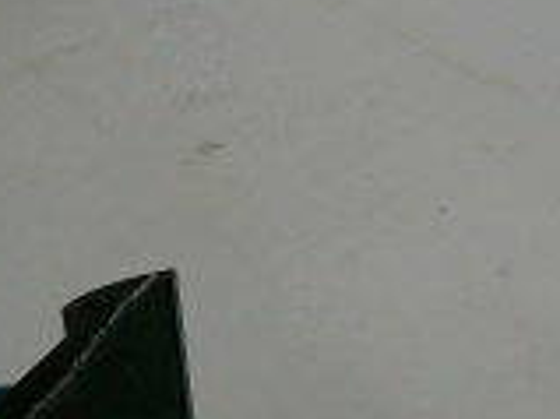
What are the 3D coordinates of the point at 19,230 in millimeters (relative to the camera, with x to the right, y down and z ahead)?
(-75, 7, 242)

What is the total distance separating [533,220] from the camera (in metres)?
0.22

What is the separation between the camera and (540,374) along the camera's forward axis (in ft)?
0.57

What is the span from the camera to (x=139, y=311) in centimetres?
9.5

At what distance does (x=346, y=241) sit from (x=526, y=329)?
59mm

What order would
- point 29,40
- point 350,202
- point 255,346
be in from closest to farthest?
point 255,346 < point 350,202 < point 29,40

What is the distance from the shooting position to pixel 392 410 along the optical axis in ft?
0.57

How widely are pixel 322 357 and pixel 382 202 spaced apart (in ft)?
0.20

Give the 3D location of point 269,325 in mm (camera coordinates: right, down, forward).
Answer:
(-2, 30, 199)

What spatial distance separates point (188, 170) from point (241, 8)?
0.12 metres

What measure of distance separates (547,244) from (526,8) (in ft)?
0.49

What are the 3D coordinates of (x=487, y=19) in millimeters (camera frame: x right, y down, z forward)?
(87, -79, 318)

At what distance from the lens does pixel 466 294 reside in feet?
0.65

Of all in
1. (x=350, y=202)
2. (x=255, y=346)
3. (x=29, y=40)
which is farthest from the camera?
(x=29, y=40)

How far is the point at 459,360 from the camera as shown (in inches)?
7.17

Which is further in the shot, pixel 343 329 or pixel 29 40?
pixel 29 40

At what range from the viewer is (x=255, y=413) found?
178 mm

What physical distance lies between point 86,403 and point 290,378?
0.11 meters

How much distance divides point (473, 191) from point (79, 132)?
13.7 cm

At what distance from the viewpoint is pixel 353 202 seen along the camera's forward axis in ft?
0.77

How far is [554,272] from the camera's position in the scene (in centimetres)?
20.1

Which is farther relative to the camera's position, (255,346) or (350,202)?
(350,202)
